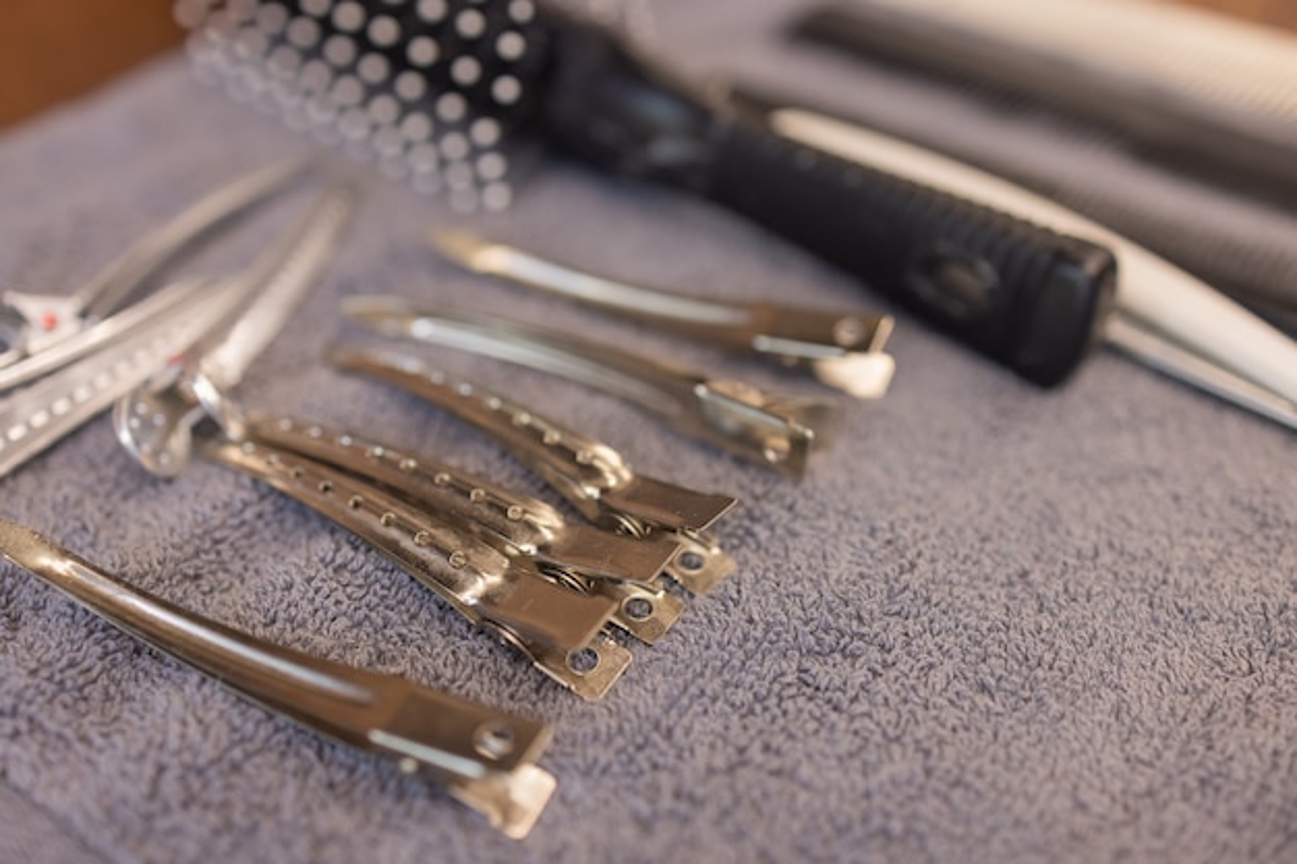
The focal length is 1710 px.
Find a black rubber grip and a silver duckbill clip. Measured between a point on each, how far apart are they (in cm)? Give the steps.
Black rubber grip: at (927, 249), depth: about 33.3 cm
Silver duckbill clip: at (624, 380), depth: about 33.1 cm
Offset across the image: about 6.4 cm
Depth offset = 33.3 - 33.1 = 0.2 cm
Straight-line distance = sqrt(offset across the image^2 + depth offset^2) = sqrt(6.4^2 + 0.2^2) = 6.4 cm
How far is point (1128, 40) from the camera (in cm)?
42.5
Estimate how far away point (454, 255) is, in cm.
36.7
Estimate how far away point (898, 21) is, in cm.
44.0
